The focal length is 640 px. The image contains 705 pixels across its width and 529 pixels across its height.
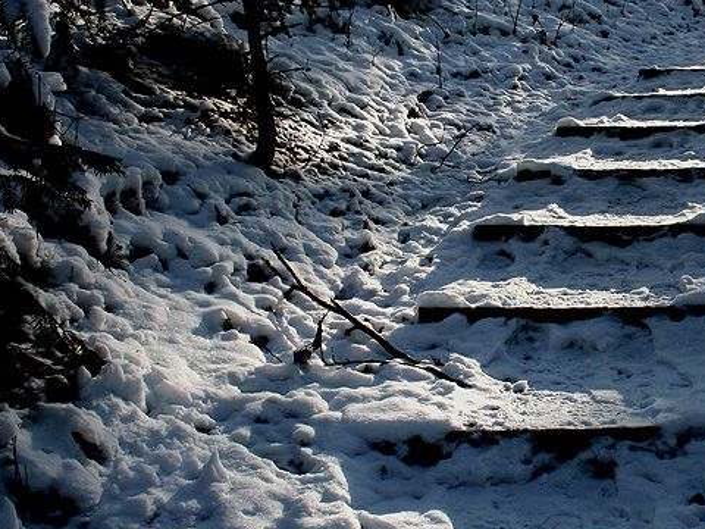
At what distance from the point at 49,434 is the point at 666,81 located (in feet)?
20.2

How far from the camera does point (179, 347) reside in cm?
340

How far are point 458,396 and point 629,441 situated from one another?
80 centimetres

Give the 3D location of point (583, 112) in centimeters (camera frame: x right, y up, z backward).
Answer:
(223, 147, -588)

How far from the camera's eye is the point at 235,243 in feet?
13.5

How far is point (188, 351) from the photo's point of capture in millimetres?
3393

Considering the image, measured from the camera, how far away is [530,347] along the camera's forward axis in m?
3.37

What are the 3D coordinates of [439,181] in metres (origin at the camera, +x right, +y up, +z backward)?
(0.71, 0.67, -5.19)

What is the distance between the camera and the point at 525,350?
132 inches

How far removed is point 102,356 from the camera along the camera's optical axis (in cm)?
308

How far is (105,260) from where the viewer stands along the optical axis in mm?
3668

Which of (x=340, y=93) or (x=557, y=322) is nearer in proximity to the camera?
(x=557, y=322)

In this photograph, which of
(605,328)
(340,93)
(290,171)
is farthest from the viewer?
(340,93)

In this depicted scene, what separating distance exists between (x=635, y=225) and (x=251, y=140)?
9.09 feet

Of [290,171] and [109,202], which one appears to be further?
[290,171]

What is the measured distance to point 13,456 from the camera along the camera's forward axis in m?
2.65

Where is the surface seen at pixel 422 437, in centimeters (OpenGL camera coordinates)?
(31, -73, -287)

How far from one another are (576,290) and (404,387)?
3.83 ft

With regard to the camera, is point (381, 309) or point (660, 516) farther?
point (381, 309)

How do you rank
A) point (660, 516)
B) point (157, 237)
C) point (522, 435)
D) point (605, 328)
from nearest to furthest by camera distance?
point (660, 516)
point (522, 435)
point (605, 328)
point (157, 237)

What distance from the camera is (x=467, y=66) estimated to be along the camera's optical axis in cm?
675

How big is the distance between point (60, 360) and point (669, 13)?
29.5 ft

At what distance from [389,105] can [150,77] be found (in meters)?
2.01
